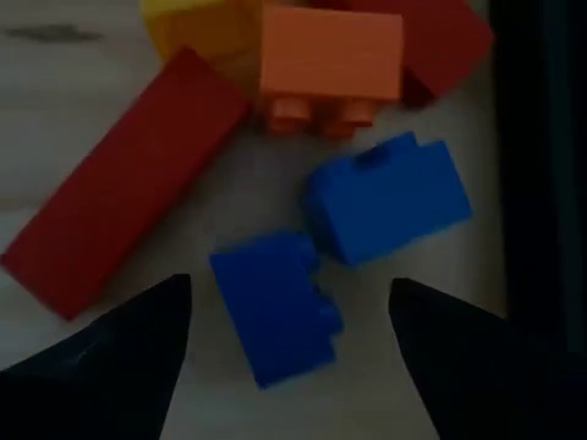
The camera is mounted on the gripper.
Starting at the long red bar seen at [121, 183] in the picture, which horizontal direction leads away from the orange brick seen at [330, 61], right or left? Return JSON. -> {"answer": "left"}
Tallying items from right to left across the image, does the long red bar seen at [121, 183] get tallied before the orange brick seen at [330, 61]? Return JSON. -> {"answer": "no"}
